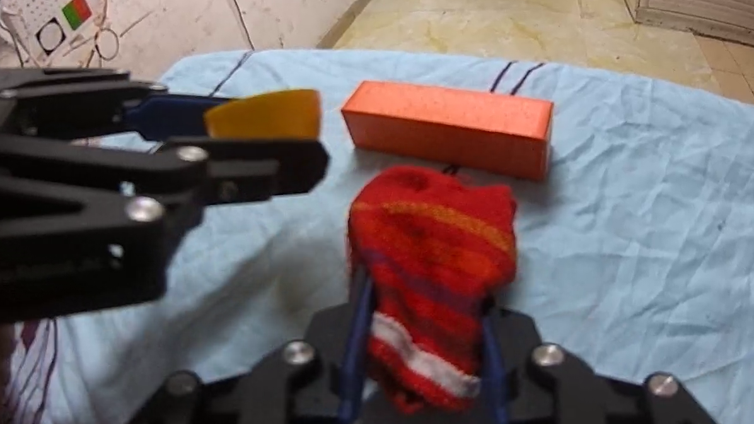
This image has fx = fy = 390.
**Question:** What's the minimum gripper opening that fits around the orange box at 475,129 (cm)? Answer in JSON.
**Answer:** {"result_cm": 3.2}

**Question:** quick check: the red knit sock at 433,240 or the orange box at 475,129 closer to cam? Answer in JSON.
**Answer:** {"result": "red knit sock"}

